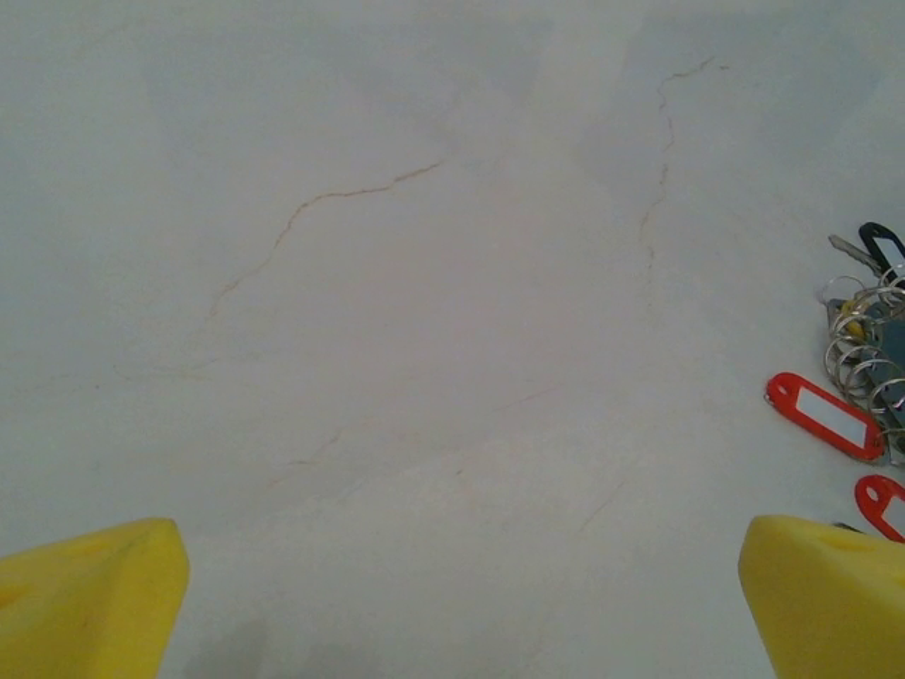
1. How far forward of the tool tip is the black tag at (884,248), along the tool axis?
21.7 centimetres ahead.
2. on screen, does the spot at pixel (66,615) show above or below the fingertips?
The spot at pixel (66,615) appears below the fingertips in the image.
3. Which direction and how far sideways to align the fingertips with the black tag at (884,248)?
Should be 22.6 centimetres to the right.
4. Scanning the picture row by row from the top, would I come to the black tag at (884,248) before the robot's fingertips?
Yes.
